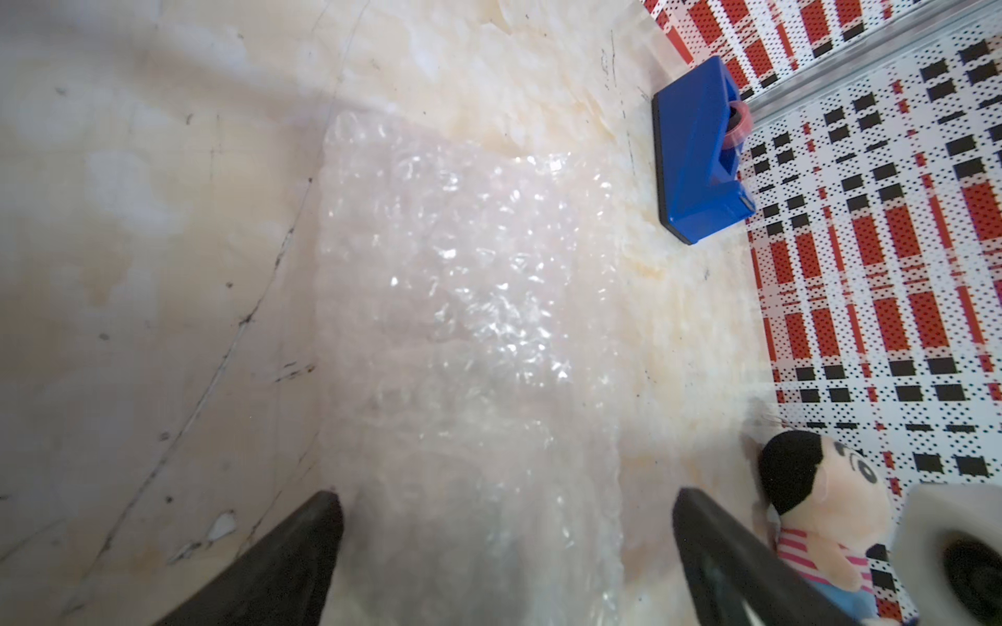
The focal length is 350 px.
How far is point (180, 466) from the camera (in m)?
0.10
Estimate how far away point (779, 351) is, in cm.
57.6
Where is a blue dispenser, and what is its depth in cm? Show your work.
Location: (704, 201)
Edges: (688, 72), (710, 234)
Apparent size = √((710 − 688)² + (234 − 72)²) = 163 px
Actual size ≈ 15.6 cm
Depth = focal length × actual size ÷ apparent size = 350 × 15.6 ÷ 163 = 33.5 cm
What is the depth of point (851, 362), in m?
0.51
